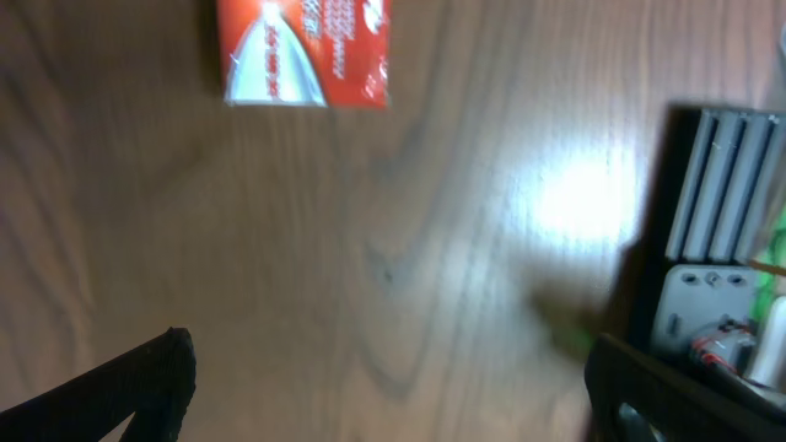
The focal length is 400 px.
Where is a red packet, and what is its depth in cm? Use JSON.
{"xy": [303, 47], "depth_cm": 20.3}
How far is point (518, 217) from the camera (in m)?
0.28
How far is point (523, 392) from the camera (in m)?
0.32
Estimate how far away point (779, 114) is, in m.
0.26
